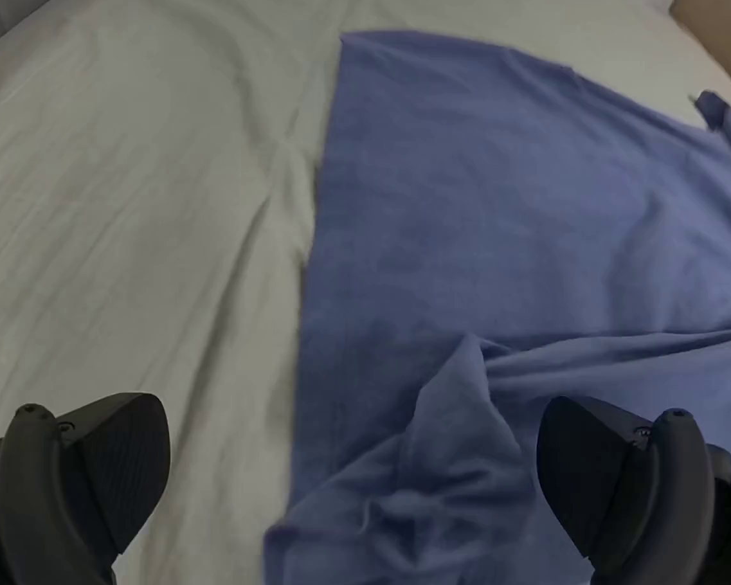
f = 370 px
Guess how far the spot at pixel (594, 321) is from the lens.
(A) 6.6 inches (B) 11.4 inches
(A)
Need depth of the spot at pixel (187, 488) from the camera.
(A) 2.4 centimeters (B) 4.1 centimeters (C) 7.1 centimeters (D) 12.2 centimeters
(D)
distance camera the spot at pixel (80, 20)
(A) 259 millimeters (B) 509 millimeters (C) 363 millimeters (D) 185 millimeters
(A)
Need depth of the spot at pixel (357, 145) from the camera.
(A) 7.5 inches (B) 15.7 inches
(A)
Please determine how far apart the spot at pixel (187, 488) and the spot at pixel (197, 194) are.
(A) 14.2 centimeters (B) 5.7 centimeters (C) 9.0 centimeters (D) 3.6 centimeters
(A)
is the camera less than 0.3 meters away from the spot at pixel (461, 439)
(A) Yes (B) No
(A)
